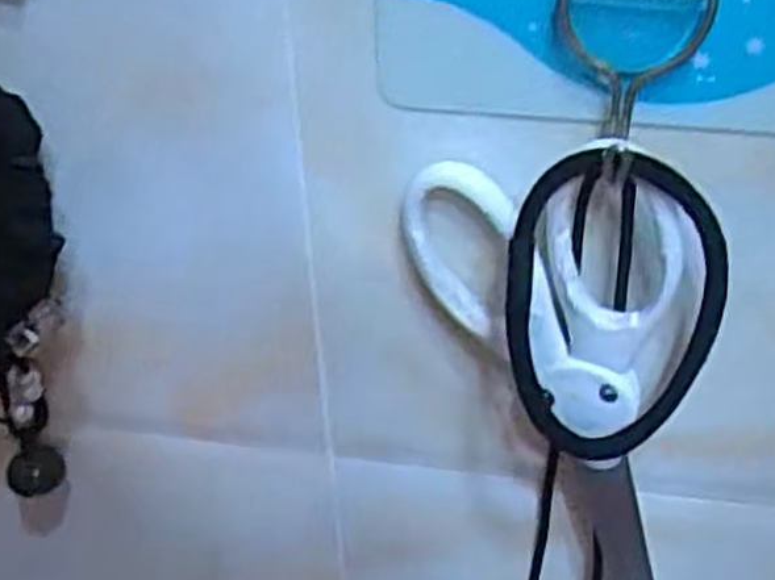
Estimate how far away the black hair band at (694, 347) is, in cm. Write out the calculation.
Opposite edges: (606, 146), (606, 460)
Real span ≈ 6.2 cm
Apparent span = 460 - 146 = 314 px
Focal length ≈ 1010 px
Distance = focal length * real span / apparent span = 1010 * 6.2 / 314 = 19.9 cm
